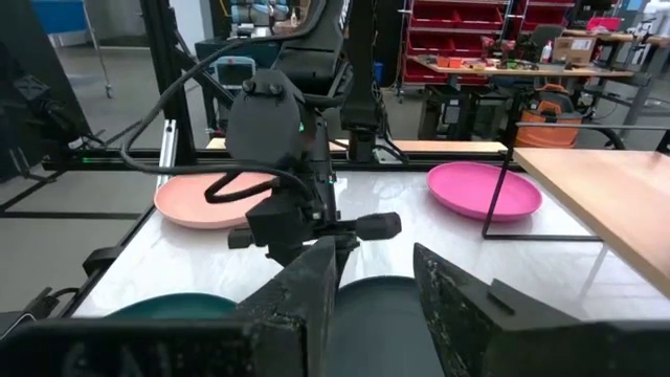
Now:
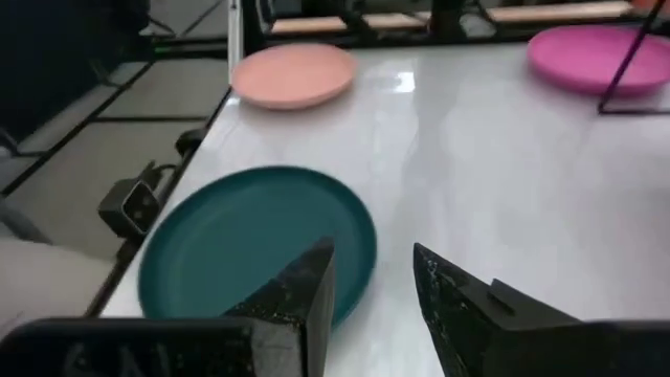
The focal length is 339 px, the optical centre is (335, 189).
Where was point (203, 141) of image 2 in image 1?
[115, 261]
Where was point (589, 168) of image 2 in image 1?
hidden
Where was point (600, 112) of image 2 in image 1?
[484, 236]
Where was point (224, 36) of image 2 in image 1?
[157, 152]
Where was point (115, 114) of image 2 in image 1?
[30, 209]
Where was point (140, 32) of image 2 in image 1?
[70, 144]
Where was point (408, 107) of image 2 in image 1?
hidden
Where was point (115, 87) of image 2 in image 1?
[36, 180]
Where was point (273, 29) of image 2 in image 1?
[207, 148]
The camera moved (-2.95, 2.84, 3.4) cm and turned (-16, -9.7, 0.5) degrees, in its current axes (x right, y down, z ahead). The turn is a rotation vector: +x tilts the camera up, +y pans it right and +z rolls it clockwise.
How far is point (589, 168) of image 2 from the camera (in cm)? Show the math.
In image 1: hidden, so can't triangulate
Depth by eye: about 35.3 cm
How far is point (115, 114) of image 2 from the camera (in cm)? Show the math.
In image 1: (30, 209)
Lens distortion: small
Corrected for the turn = (30, 209) rotated by (16, 9.7, -0.5) degrees = (116, 118)
Shift in y = 118 - 114 = 4 px, too small to triangulate
Depth by eye: about 211.2 cm
